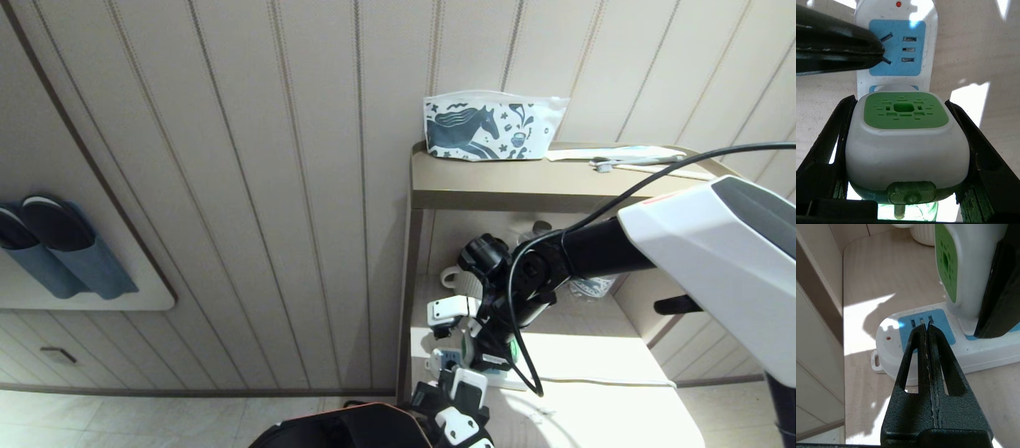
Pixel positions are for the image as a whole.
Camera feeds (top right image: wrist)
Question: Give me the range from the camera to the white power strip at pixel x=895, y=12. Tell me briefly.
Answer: I'd say 12.9 cm.

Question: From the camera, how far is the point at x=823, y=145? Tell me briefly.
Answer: 8.0 cm or so.

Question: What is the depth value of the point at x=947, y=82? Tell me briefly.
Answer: It's 17.7 cm away.

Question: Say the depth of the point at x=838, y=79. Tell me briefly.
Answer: Close to 15.4 cm.

